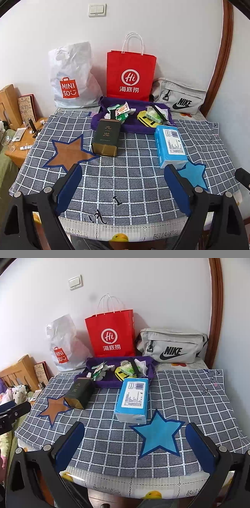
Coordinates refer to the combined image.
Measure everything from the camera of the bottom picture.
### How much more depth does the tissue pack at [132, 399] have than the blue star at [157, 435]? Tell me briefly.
5.2 centimetres behind.

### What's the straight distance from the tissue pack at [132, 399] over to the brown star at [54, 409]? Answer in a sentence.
I get 34.9 centimetres.

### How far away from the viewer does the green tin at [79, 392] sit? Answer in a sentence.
Its depth is about 41.2 centimetres.

